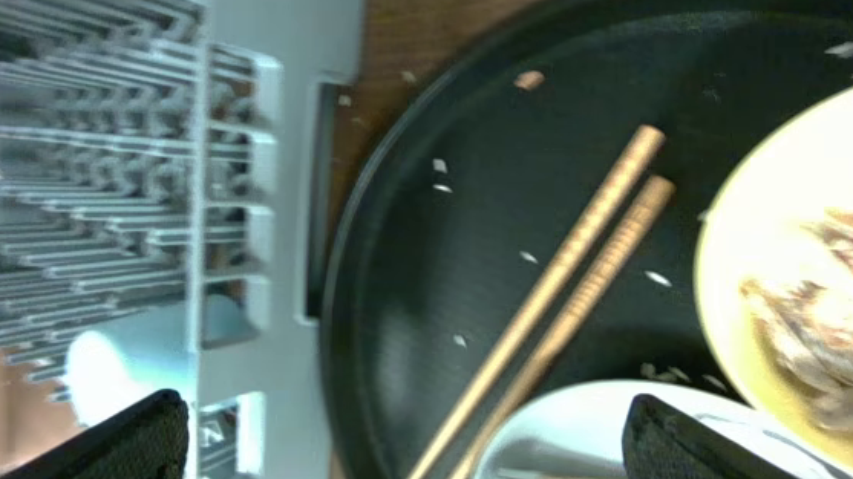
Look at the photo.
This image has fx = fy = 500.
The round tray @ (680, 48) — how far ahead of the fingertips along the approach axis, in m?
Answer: 0.148 m.
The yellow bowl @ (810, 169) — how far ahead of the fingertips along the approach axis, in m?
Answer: 0.086 m.
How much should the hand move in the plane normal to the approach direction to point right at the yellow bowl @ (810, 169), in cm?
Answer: The gripper should go 13.4 cm right and 2.4 cm up.
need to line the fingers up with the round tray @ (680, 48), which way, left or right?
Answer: Should be right.
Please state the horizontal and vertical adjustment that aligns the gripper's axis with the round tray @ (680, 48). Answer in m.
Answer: In the end effector's frame, pointing the fingers straight at the round tray @ (680, 48) calls for a shift of 0.114 m right and 0.057 m up.
